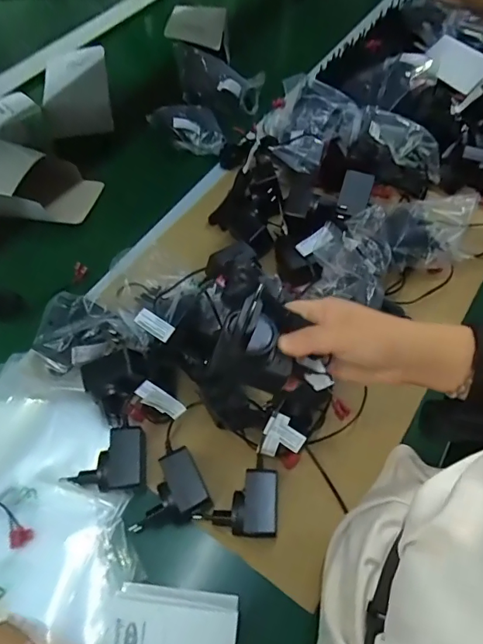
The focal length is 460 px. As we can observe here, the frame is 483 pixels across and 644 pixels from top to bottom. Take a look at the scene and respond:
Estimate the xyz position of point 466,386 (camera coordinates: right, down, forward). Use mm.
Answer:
(169, 48, 344)

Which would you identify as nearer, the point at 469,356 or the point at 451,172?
the point at 469,356

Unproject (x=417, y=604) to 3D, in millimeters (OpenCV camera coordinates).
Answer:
(93, 149, 242)

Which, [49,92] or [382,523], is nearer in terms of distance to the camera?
[382,523]

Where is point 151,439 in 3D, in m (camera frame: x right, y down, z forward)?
(-0.094, 0.123, 0.482)

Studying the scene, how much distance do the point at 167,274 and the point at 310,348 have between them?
10.77 inches

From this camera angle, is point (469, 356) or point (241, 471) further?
point (241, 471)

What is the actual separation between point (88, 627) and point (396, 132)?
0.70 meters

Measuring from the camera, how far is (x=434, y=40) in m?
0.80

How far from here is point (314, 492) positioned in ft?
1.50

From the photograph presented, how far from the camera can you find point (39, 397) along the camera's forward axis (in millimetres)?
491

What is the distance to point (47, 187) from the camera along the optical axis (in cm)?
68.7

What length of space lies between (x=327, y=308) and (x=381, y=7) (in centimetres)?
76.8

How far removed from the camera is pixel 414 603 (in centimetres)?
24.6

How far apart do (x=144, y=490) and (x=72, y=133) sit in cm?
60.2

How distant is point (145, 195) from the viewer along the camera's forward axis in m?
0.81

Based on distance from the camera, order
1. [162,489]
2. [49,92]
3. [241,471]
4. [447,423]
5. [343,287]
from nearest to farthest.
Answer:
[447,423] → [162,489] → [241,471] → [343,287] → [49,92]

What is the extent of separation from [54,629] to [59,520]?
8.6 cm

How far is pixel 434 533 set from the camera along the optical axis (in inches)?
10.35

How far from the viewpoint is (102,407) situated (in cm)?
47.2

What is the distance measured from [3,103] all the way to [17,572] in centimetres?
64.6

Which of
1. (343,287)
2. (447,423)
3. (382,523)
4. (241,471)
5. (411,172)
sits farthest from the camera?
(411,172)

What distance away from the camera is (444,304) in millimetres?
629
